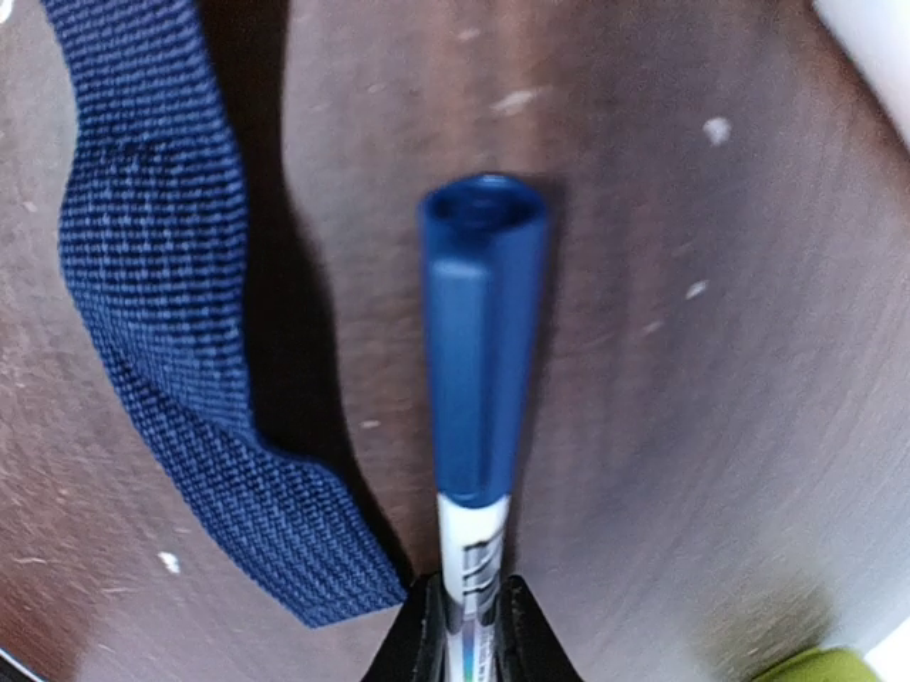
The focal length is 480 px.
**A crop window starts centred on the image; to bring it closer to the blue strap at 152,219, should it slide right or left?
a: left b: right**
a

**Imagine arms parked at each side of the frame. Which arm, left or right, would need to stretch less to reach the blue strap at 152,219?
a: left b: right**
a

